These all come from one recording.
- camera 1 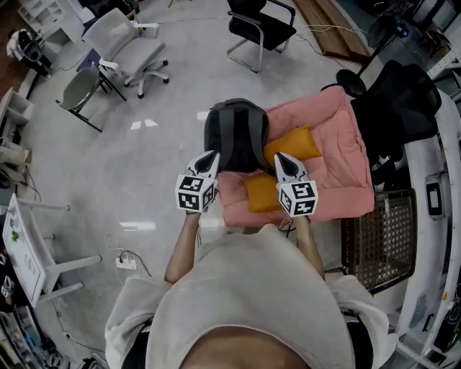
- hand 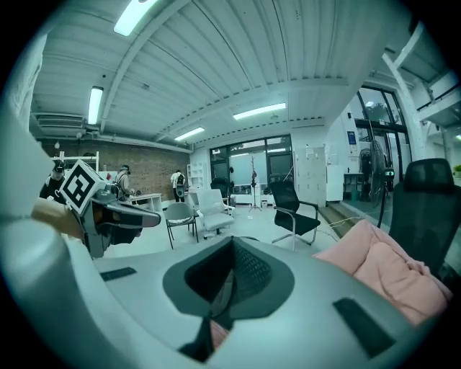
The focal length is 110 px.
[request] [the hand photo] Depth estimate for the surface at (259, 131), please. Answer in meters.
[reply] 3.80 m
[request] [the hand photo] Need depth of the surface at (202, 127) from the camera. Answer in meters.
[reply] 2.86 m
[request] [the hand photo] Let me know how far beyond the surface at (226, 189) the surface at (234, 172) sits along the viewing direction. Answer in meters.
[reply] 1.59 m
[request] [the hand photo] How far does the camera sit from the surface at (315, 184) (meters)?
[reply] 2.76 m
